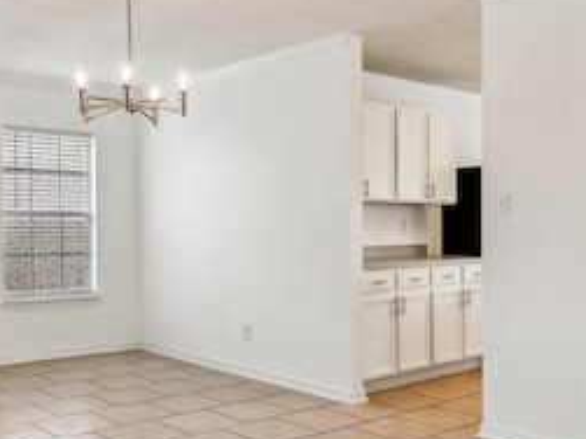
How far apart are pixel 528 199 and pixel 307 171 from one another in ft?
5.73

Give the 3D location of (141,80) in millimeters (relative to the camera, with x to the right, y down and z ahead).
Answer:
(-1381, -1249, 6384)

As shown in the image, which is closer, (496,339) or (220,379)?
(496,339)

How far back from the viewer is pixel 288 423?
4.54m

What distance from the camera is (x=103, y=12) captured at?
437cm

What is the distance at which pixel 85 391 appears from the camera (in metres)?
5.21

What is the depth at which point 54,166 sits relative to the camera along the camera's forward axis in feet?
21.2

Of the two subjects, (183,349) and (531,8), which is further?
(183,349)

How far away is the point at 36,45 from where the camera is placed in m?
5.13

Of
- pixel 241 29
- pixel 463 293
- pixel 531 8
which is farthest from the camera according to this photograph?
pixel 463 293

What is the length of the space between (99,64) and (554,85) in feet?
11.3

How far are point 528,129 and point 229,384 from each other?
9.48 feet

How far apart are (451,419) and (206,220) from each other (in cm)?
264

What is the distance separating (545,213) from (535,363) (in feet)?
2.67

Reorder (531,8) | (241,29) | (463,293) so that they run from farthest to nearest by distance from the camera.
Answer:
(463,293)
(241,29)
(531,8)

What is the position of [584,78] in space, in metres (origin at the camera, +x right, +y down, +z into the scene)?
(1.46, -0.72, 3.93)

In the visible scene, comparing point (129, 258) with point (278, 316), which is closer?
point (278, 316)

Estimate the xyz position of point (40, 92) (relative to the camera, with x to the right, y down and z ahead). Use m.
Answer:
(-2.30, -1.15, 6.32)

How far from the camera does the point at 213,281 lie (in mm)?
6201

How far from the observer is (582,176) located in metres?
3.94

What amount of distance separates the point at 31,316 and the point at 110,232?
1113 millimetres

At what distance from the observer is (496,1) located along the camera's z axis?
14.0 ft

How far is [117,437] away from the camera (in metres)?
4.11
